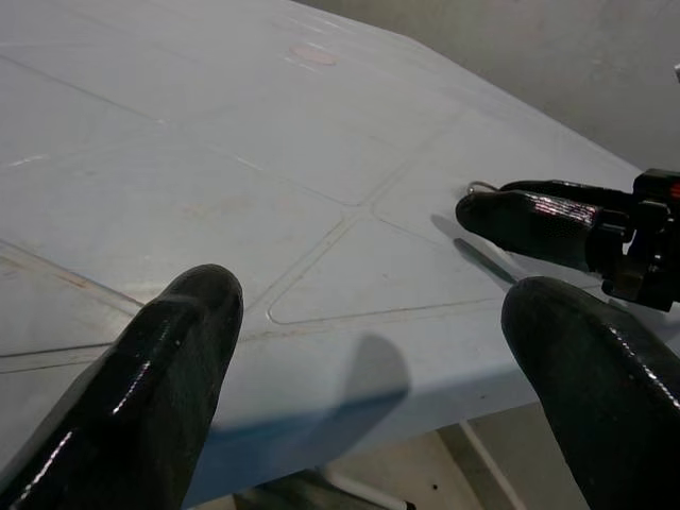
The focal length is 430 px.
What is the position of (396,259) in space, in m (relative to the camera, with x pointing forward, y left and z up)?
(0.192, -0.024, -0.003)

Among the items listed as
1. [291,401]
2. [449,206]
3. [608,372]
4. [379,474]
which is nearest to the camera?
[608,372]

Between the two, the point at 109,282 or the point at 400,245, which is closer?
the point at 109,282

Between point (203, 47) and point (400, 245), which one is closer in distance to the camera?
point (400, 245)

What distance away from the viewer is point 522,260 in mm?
230

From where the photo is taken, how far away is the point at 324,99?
34.1cm

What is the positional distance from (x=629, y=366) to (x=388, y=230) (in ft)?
0.492

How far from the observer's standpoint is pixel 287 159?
0.233 metres

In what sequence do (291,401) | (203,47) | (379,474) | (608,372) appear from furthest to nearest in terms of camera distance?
(379,474)
(203,47)
(291,401)
(608,372)

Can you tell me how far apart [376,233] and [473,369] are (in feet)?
0.254

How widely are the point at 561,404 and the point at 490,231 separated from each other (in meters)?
0.153

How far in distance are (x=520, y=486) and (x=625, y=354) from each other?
93.8 centimetres

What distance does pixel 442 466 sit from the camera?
3.018ft

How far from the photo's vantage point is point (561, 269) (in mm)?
232

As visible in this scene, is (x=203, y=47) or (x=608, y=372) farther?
(x=203, y=47)

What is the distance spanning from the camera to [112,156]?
0.180 metres

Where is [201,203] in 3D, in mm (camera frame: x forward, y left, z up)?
(175, 59, 21)

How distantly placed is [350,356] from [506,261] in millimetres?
122

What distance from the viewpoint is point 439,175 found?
0.945ft

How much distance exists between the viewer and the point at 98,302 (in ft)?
0.398

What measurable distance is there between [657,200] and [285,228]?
161 millimetres

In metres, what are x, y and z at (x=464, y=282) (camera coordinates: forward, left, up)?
(0.196, -0.055, -0.013)

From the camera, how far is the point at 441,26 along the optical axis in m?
0.929
